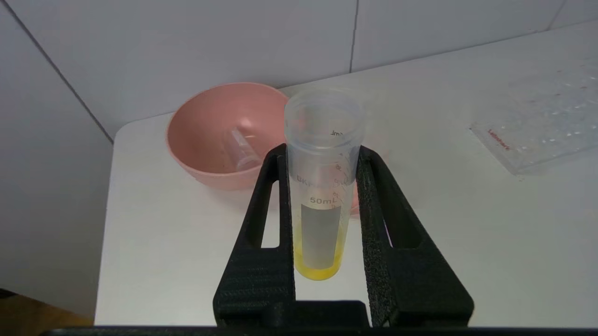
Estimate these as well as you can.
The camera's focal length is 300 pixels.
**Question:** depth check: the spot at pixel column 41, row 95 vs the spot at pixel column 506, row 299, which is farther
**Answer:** spot at pixel column 41, row 95

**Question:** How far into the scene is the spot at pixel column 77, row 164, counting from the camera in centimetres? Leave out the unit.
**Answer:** 48.1

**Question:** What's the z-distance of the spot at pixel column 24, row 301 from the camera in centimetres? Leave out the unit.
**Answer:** 107.3

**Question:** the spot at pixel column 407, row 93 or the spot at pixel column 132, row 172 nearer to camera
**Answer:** spot at pixel column 132, row 172

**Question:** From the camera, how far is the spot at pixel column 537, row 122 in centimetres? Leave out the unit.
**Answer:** 41.9

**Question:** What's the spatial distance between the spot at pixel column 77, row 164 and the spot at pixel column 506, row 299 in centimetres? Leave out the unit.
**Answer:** 60.4

